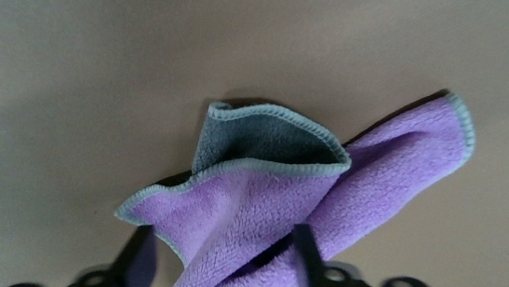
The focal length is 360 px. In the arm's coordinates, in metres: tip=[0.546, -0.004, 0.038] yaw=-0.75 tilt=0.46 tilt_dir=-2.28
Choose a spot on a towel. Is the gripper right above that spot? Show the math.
Towel: pixel (270, 170)
Going straight down, the gripper lands at: (225, 218)
Error right in the picture ≈ 0.023 m
Error up in the picture ≈ 0.023 m
Picture right, in the arm's axes = (cos(yaw), sin(yaw)) = (cos(-0.75), sin(-0.75)) = (0.732, -0.682)
Picture up, in the arm's axes = (-sin(yaw), cos(yaw)) = (0.682, 0.732)
Move = error right × picture right + error up × picture up = 0.023 × (0.732, -0.682) + 0.023 × (0.682, 0.732) = (0.033, 0.001) m
Target = tip + move = (0.546, -0.004) + (0.033, 0.001) = (0.579, -0.003) m
Length of the move = √(0.033² + 0.001²) = 0.033 m
Lined up (within 0.02 m)? 0.033 ≥ 0.02, so no
